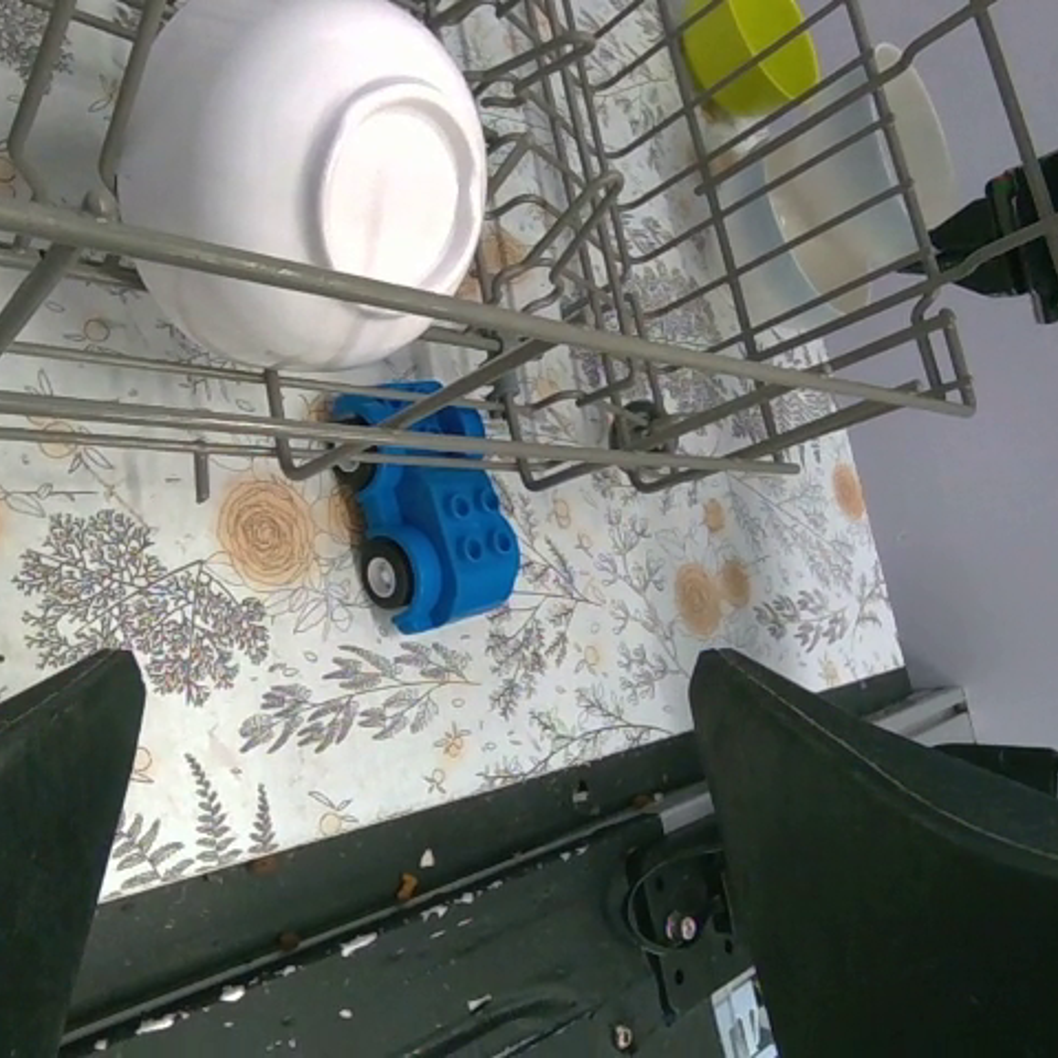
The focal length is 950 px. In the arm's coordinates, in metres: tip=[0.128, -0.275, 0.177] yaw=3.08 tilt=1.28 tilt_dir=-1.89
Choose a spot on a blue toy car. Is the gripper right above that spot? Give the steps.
Blue toy car: pixel (439, 549)
Where the gripper would land: (35, 737)
Error right in the image ~ 0.123 m
Error up in the image ~ 0.074 m
Image right, in the arm's axes = (cos(yaw), sin(yaw)) = (cos(3.08), sin(3.08)) = (-0.998, 0.062)
Image up, in the arm's axes = (-sin(yaw), cos(yaw)) = (-0.062, -0.998)
Move = error right * image right + error up * image up = 0.123 * (-0.998, 0.062) + 0.074 * (-0.062, -0.998) = (-0.127, -0.066) m
Target = tip + move = (0.128, -0.275) + (-0.127, -0.066) = (0.001, -0.341) m
Length of the move = sqrt((-0.127)**2 + (-0.066)**2) = 0.143 m
Lined up (within 0.02 m)? 0.143 >= 0.02, so no
